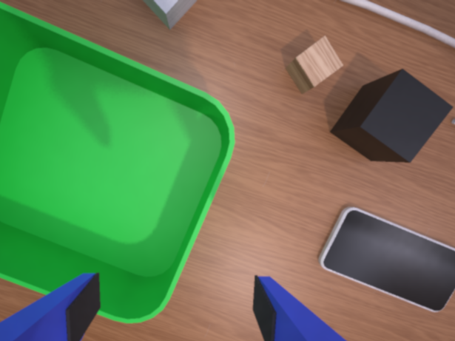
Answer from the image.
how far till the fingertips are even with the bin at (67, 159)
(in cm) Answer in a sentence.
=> The axial distance from the jaws to the bin at (67, 159) is 14.5 centimetres.
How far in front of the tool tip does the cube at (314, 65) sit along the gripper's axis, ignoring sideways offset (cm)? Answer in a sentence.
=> The approach depth from the fingertips to the cube at (314, 65) is about 11.6 centimetres.
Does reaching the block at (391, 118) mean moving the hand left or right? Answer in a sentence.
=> For alignment with the block at (391, 118), the direction of travel is right.
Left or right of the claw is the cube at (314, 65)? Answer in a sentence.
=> From the hand's current position, the cube at (314, 65) is to the right.
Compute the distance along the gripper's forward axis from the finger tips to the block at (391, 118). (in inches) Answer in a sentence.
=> Along the gripper's pointing direction, the block at (391, 118) lies ahead of the fingertips by 3.7 inches.
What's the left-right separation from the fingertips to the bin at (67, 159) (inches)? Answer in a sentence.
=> To line the gripper up with the bin at (67, 159), it needs to move 4.5 inches to the left.
